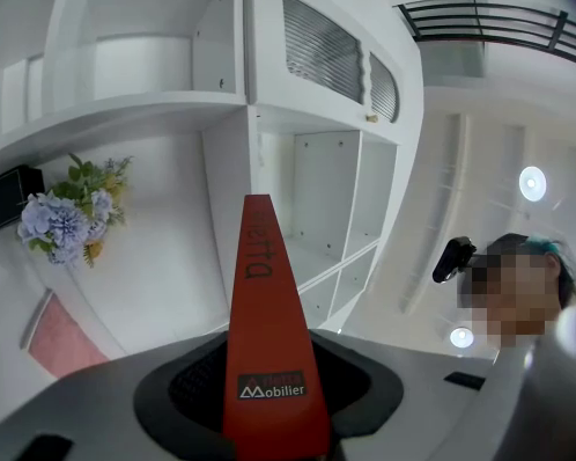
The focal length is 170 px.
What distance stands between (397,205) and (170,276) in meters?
1.872

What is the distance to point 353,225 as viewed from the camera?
813 mm

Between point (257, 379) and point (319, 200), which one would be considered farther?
point (319, 200)

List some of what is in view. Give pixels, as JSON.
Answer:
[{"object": "flowers", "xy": [66, 212]}]

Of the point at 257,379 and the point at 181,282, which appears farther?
the point at 181,282

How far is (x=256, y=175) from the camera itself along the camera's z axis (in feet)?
0.848

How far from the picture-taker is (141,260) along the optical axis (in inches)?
14.10

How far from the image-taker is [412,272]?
3519mm

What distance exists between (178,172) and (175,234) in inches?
6.49

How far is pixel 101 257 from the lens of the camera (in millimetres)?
280

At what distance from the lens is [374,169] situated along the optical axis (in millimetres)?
681

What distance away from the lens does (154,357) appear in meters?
0.049

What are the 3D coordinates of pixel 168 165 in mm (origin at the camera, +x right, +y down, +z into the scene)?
(-280, -164, 351)

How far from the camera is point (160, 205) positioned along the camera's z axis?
0.362m

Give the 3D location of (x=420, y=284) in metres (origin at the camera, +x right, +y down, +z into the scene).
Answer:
(3.045, 1.145, 3.448)

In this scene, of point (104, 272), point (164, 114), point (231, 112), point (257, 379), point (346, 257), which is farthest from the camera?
point (346, 257)

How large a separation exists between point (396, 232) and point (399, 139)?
11.642 feet

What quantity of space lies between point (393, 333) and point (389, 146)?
4903 millimetres
